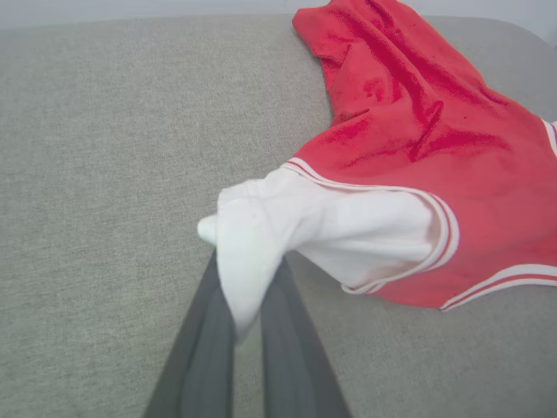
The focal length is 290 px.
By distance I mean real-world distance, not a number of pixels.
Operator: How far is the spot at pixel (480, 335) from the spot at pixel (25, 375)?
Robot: 0.290 m
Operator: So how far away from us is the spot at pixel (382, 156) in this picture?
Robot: 0.252 m
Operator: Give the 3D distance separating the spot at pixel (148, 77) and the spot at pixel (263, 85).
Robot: 0.110 m
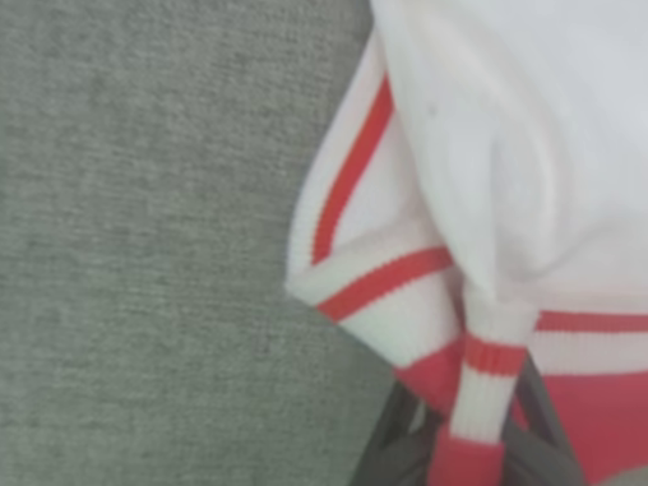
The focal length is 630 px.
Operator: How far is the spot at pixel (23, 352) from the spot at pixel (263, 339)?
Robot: 0.040 m
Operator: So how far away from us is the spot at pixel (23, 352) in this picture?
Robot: 0.123 m
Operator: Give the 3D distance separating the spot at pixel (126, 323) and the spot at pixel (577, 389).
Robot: 0.083 m
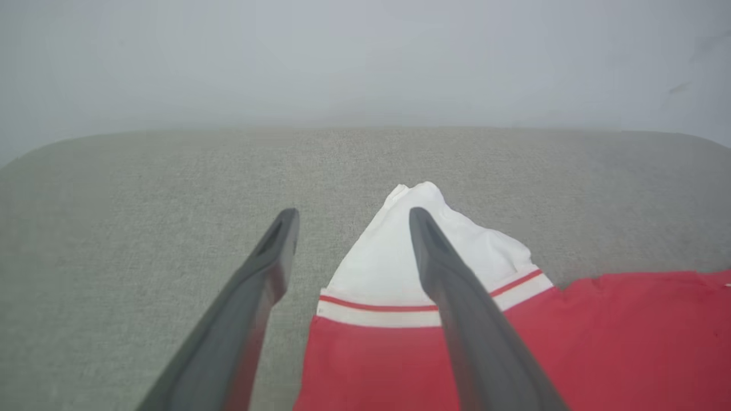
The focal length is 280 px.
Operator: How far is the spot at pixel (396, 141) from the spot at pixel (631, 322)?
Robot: 0.274 m
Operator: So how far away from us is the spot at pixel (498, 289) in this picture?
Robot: 0.202 m
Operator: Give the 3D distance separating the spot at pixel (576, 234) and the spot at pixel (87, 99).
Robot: 0.691 m
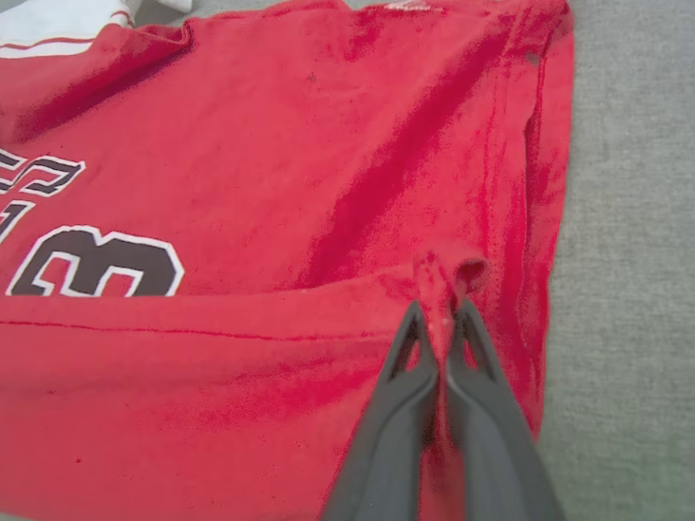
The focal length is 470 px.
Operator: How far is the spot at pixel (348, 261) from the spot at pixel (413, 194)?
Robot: 0.035 m
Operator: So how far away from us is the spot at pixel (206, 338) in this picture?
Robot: 0.149 m
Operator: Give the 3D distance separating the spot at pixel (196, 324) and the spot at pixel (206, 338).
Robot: 0.007 m
